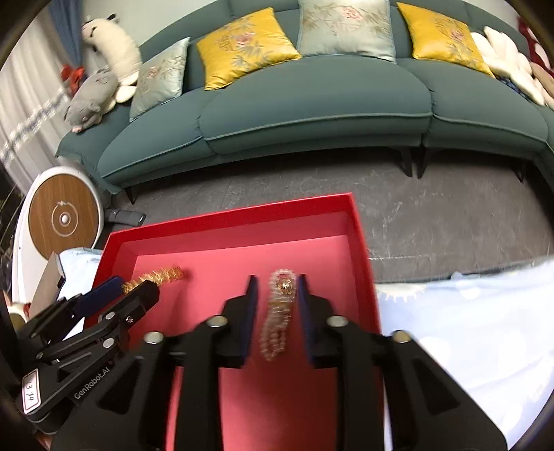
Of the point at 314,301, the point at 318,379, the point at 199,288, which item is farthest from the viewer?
the point at 199,288

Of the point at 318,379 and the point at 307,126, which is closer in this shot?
the point at 318,379

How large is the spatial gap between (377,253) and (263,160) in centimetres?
64.1

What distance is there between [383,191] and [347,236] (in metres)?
0.601

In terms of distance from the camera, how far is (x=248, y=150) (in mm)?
638

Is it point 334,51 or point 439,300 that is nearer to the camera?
point 439,300

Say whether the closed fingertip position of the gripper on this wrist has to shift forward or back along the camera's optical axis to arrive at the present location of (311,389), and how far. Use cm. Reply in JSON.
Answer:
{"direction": "back", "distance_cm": 2.0}

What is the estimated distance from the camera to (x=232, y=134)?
0.570 metres

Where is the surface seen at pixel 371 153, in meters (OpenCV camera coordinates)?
(0.393, -0.297, 0.796)

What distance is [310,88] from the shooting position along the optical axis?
1.599ft

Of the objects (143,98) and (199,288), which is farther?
(143,98)

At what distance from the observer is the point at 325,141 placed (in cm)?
56.5

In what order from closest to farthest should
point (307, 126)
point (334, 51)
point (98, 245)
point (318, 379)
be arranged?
1. point (318, 379)
2. point (307, 126)
3. point (334, 51)
4. point (98, 245)

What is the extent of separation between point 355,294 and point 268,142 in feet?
1.741

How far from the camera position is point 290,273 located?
16.4cm

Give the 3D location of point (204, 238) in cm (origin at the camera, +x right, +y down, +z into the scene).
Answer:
(-6.7, 1.2, 18.6)

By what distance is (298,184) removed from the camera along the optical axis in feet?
2.600

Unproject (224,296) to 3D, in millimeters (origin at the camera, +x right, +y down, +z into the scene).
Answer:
(-43, 58, 165)

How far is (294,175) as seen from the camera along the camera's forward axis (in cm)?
82.7

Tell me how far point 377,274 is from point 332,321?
0.516 m

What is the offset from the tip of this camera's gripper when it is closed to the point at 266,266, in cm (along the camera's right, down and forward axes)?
(-1.0, -0.2, 4.5)

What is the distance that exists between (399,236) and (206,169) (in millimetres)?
934

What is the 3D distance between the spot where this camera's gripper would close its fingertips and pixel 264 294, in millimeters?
36

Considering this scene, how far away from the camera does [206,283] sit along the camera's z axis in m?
0.176

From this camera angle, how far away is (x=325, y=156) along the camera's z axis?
33.47 inches

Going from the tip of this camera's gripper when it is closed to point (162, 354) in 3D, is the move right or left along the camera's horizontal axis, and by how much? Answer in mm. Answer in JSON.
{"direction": "left", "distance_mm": 40}

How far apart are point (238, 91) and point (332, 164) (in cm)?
45.6
